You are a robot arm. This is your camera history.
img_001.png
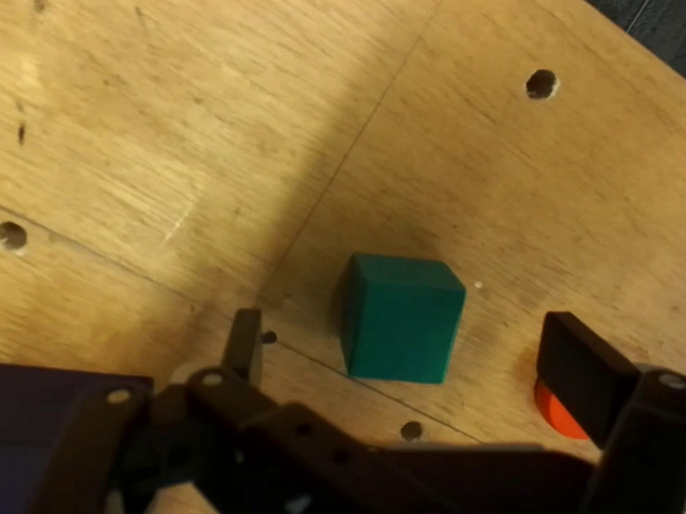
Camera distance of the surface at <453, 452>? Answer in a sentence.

I'd say 9.7 cm.

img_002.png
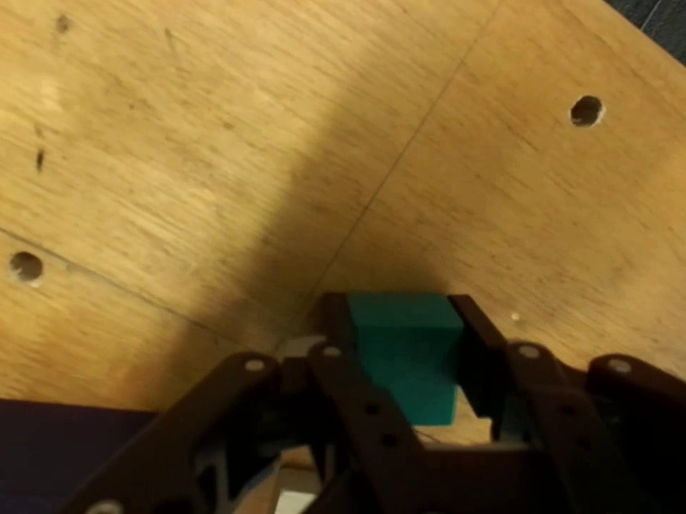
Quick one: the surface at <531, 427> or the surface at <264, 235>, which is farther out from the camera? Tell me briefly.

Looks like the surface at <264, 235>.

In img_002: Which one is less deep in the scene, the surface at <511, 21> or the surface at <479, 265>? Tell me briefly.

The surface at <511, 21>, by the look of it.

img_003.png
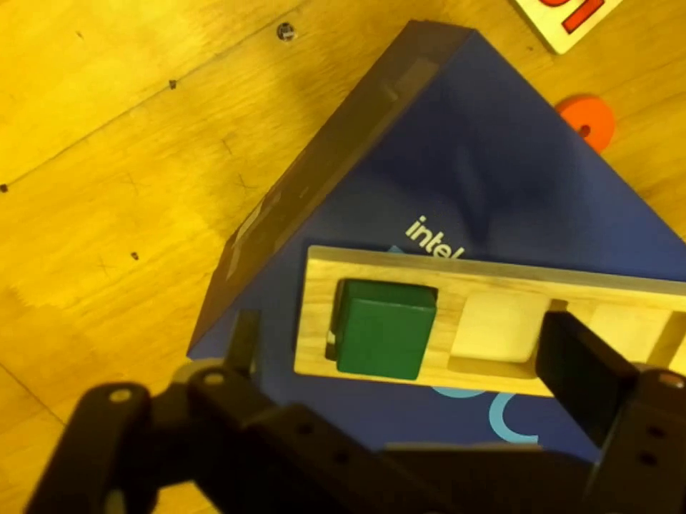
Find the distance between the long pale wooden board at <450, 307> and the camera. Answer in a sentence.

It's roughly 20.7 cm from the lens.

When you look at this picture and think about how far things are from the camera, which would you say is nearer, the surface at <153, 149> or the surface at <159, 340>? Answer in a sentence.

It's the surface at <153, 149>.

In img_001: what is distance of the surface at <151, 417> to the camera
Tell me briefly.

Estimated at 10.6 cm.

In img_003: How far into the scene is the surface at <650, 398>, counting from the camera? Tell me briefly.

Depth: 11.2 cm.

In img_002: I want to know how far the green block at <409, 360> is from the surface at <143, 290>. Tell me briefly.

Roughly 8.3 cm in a straight line.

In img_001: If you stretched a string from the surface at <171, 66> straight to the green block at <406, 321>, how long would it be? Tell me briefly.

Estimated: 10.2 cm.

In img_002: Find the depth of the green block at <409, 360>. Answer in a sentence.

The depth is 14.9 cm.

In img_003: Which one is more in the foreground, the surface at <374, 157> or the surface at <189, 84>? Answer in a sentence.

The surface at <374, 157> sits closer.

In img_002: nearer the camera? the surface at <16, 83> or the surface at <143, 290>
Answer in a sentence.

The surface at <16, 83> is the nearer one.

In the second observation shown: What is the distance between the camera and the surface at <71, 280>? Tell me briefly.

Somewhere near 15.5 cm.

